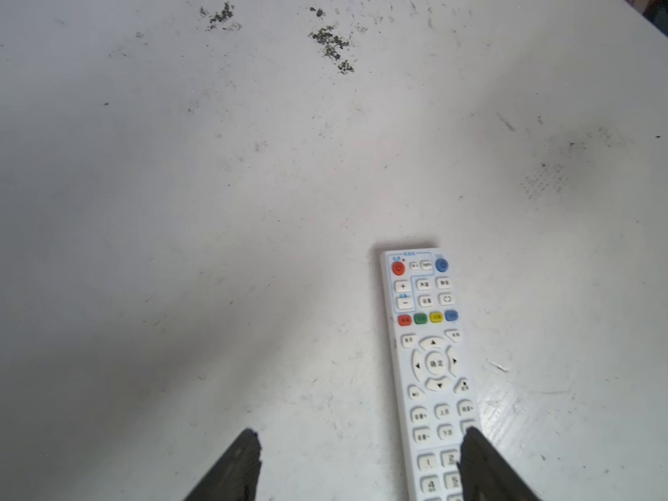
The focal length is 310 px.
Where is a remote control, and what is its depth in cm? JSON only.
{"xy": [430, 370], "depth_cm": 19.1}
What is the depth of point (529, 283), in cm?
23.4
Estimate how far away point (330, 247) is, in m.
0.219
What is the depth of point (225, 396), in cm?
18.9
